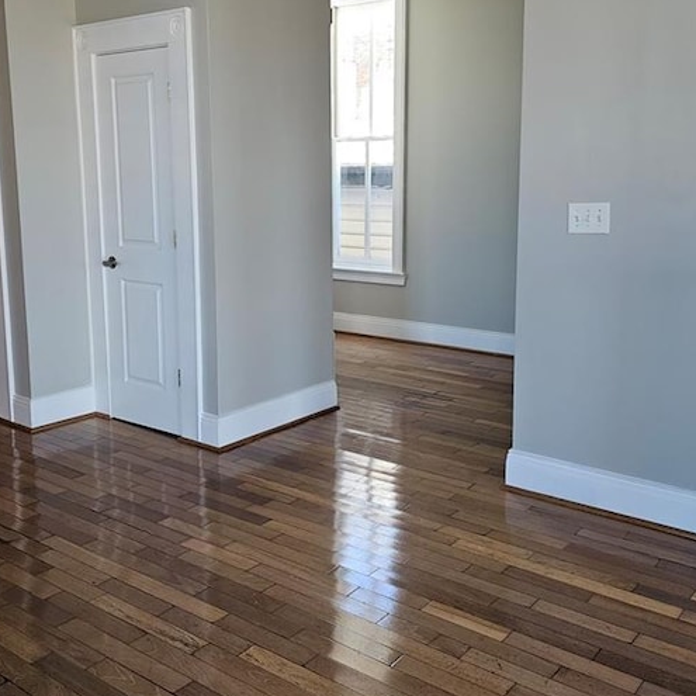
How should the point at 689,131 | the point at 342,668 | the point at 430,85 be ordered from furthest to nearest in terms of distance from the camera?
1. the point at 430,85
2. the point at 689,131
3. the point at 342,668

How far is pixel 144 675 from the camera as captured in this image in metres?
2.26

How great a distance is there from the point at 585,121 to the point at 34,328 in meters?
2.96

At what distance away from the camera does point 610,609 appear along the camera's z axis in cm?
256

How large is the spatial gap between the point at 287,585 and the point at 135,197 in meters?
2.27

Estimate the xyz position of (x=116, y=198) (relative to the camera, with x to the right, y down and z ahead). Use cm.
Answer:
(-123, -79, 420)

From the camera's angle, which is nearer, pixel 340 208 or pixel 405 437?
pixel 405 437

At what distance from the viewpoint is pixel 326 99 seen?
4326 mm

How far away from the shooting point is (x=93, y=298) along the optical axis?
14.6 feet

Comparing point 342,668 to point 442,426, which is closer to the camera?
point 342,668

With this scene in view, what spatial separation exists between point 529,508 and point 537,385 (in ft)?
1.66

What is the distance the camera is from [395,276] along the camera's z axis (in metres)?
6.55

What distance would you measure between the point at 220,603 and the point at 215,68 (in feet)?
7.81

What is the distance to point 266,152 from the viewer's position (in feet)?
13.1

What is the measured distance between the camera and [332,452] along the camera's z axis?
4.01 metres

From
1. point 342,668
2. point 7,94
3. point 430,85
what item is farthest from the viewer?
point 430,85

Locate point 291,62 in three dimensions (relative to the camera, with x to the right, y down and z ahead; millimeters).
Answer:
(-292, -1480, 4071)

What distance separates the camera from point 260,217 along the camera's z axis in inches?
158

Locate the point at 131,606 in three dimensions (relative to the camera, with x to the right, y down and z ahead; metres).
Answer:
(-0.69, 0.83, 2.61)

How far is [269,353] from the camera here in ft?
13.8

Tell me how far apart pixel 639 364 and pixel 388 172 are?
3.86 metres

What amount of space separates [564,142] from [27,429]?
3.11 m

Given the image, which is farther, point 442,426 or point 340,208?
point 340,208
